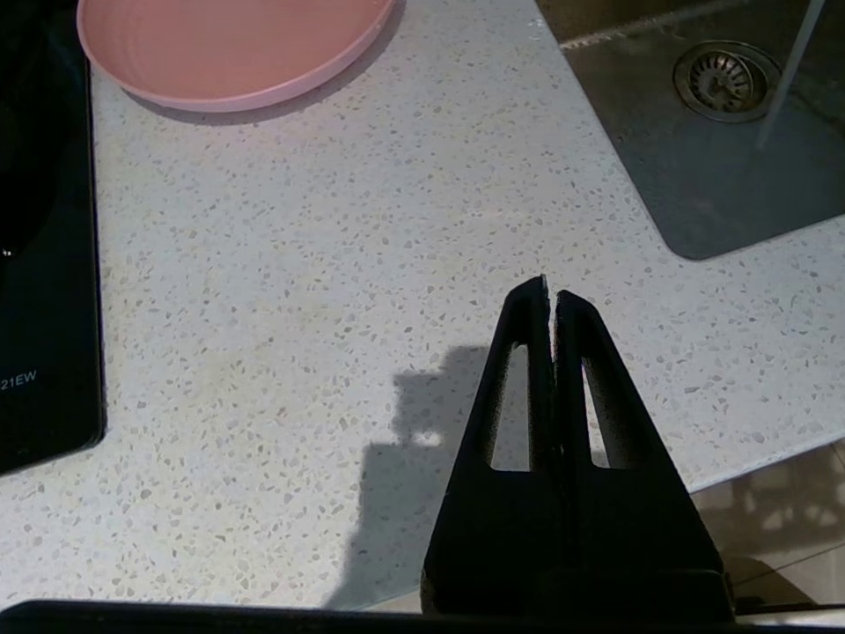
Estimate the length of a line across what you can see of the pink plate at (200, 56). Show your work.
Actual size ≈ 15.3 cm
Edge pixels: (87, 56), (360, 56)
Size in pixels = 360 − 87 = 273 px
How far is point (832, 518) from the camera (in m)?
1.00
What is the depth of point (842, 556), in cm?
97.5
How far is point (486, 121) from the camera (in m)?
0.33
